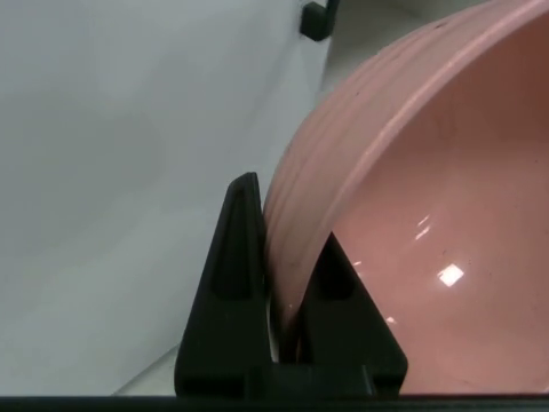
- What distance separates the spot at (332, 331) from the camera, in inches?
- 2.8 in
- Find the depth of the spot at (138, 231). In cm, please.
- 29.5 cm
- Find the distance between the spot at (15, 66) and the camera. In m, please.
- 0.156 m
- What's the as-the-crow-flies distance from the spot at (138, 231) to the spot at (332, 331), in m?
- 0.255 m
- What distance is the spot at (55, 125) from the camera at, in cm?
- 18.6 cm
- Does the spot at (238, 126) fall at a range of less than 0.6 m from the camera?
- Yes
